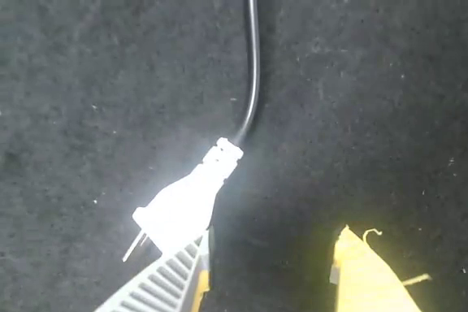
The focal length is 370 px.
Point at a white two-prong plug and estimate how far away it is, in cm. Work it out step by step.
Pixel: (183, 208)
Edge pixels: (122, 260), (236, 164)
Span in the image = sqrt((236 - 122)^2 + (260 - 164)^2) = 149 px
Actual span: about 5.3 cm
Distance from the camera = focal length * actual span / span in the image = 370 * 5.3 / 149 = 13.2 cm
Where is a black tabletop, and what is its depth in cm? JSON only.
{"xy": [390, 97], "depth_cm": 11.8}
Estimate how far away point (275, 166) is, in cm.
12.3
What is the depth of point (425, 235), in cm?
13.2
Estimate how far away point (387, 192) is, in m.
0.127
